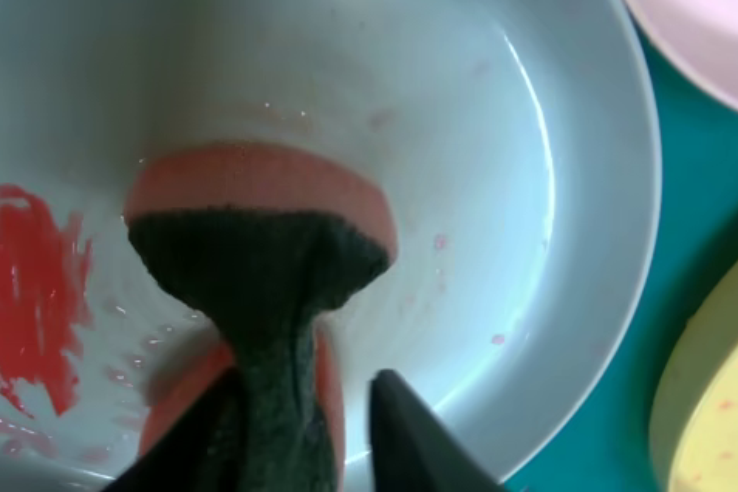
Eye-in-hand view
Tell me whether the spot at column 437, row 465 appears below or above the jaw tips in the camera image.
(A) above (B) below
B

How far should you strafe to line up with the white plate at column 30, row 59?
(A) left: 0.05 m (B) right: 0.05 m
A

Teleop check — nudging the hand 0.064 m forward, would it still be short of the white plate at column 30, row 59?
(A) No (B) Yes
A

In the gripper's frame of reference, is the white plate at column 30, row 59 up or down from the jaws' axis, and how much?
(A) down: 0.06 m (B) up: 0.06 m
B

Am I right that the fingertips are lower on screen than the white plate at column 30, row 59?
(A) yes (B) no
A

